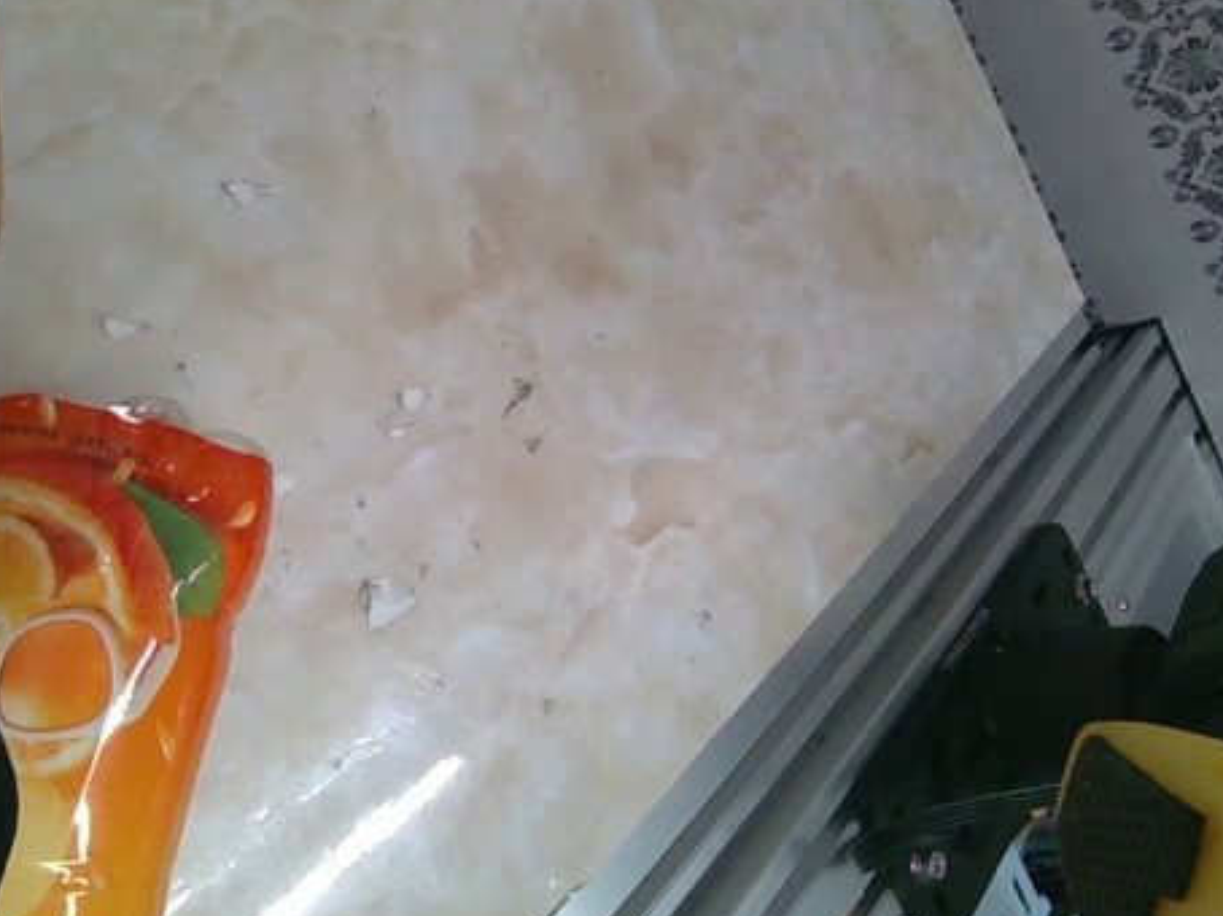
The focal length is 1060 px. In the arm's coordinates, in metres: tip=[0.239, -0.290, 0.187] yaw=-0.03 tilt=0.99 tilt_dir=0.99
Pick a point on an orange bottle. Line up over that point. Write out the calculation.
Orange bottle: at (60, 669)
Spot straight below the gripper: (117, 752)
Offset right in the image ≈ -0.011 m
Offset up in the image ≈ 0.013 m
Image right, in the arm's axes = (cos(yaw), sin(yaw)) = (cos(-0.03), sin(-0.03)) = (1.000, -0.030)
Image up, in the arm's axes = (-sin(yaw), cos(yaw)) = (0.030, 1.000)
Move = offset right * image right + offset up * image up = -0.011 * (1.000, -0.030) + 0.013 * (0.030, 1.000) = (-0.011, 0.013) m
New position = tip + move = (0.239, -0.290) + (-0.011, 0.013) = (0.228, -0.277) m
Distance to move = sqrt((-0.011)^2 + 0.013^2) = 0.017 m
Already lined up (within 0.02 m)? 0.017 < 0.02, so yes
